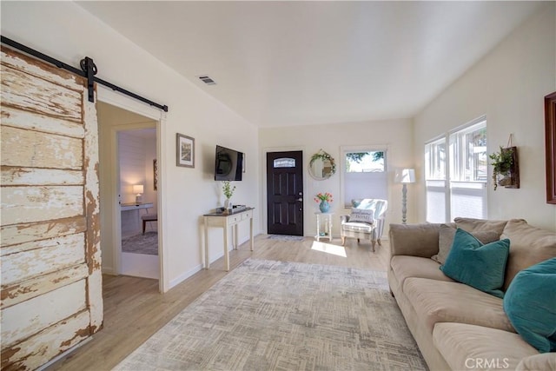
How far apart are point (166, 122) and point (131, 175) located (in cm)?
431

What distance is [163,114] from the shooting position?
2.56 metres

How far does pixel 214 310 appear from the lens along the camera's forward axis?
2184 millimetres

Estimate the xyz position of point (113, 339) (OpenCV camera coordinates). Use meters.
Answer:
(-1.30, 1.21, 1.80)

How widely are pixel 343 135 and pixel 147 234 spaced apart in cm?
519

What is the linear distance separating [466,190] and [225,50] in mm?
3262

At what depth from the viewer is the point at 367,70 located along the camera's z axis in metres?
2.67

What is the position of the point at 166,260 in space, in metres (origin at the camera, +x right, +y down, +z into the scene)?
(-1.29, 0.86, 2.63)

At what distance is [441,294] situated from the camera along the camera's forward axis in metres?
1.48

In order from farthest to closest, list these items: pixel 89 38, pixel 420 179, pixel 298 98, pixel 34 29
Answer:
1. pixel 420 179
2. pixel 298 98
3. pixel 89 38
4. pixel 34 29

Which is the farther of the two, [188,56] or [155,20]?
[188,56]

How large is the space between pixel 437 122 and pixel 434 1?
2.39 metres

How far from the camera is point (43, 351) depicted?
1.47m

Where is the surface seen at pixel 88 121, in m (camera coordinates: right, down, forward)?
(-1.45, -0.49, 1.75)

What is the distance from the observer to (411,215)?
15.4 ft

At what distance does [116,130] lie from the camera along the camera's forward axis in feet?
10.2

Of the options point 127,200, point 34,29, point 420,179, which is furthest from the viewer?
point 127,200

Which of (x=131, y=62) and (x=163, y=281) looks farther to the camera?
(x=163, y=281)

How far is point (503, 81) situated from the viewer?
212 centimetres

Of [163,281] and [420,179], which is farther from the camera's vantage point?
[420,179]

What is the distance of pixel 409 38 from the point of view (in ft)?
6.80

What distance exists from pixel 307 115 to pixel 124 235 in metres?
5.01

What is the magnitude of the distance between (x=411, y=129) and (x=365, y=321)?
162 inches
